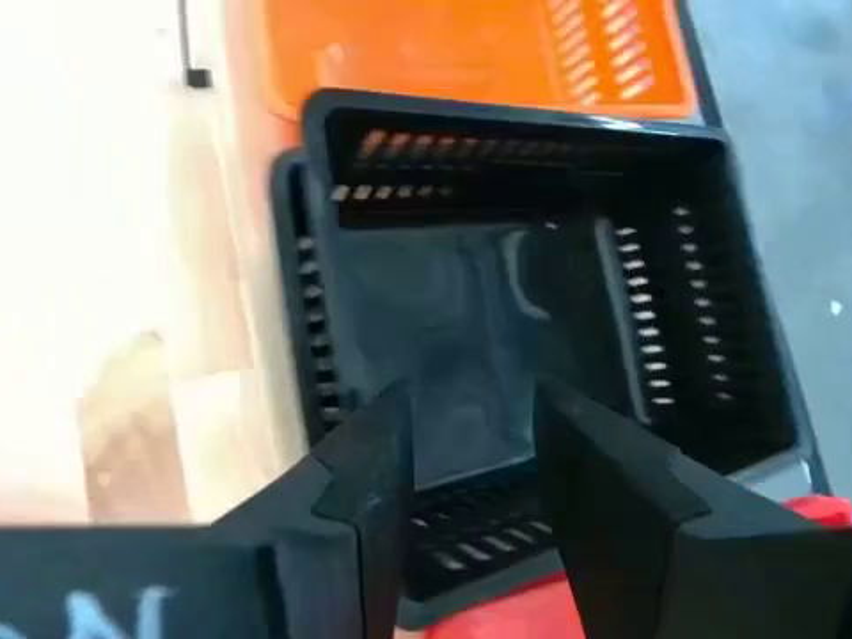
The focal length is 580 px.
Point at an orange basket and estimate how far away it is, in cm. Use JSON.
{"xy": [584, 55], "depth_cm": 24.6}
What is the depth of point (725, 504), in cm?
6.4
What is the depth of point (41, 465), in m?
0.298
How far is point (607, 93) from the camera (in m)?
0.241
